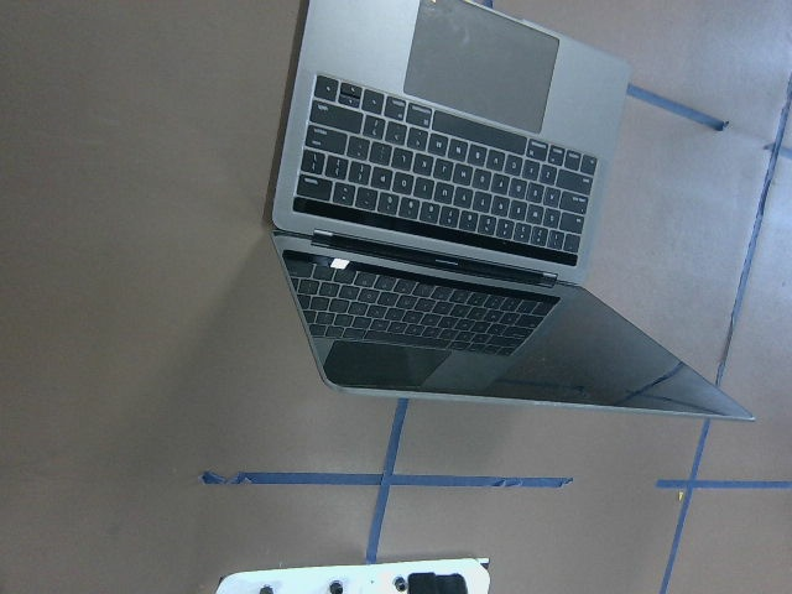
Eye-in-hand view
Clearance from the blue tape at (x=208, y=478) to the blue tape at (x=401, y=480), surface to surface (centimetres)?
1.3

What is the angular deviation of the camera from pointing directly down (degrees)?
25

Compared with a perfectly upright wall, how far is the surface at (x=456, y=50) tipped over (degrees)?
89

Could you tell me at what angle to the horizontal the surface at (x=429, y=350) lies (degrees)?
75

